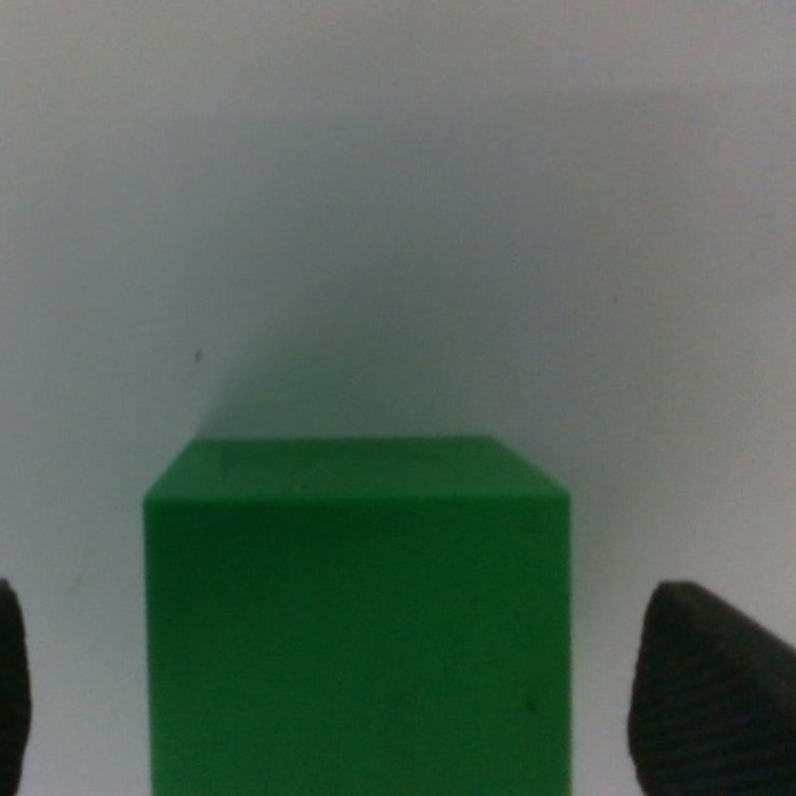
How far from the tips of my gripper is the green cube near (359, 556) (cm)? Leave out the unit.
1.5
